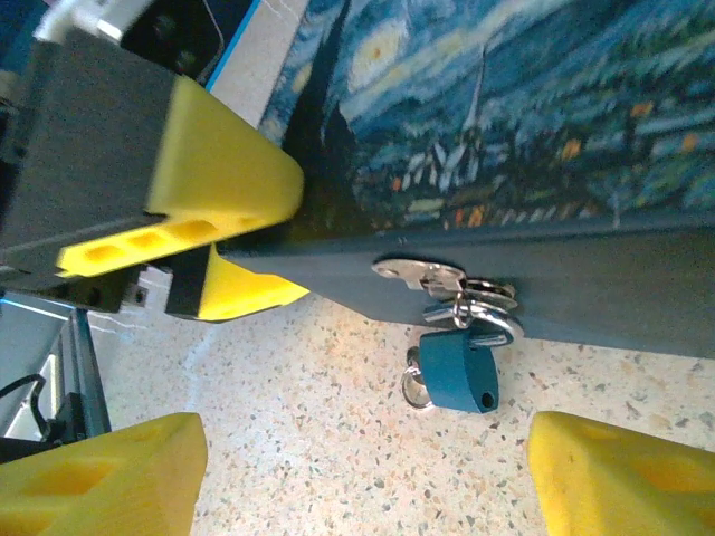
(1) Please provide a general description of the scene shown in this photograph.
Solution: A dark box decorated with a swirling night-sky painting rests on a speckled surface, with a small blue padlock hanging from its metal clasp. Yellow gripper fingers on dark mounts extend into view from the left and along the bottom edge. Part of a dark frame and a cable can be seen at the far left.
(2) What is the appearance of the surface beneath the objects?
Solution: Pale and speckled, resembling terrazzo.
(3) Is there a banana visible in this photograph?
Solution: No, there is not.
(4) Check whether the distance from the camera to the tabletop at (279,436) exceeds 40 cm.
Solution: nope
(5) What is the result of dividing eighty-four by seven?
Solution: Twelve.
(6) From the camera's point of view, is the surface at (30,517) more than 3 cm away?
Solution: yep
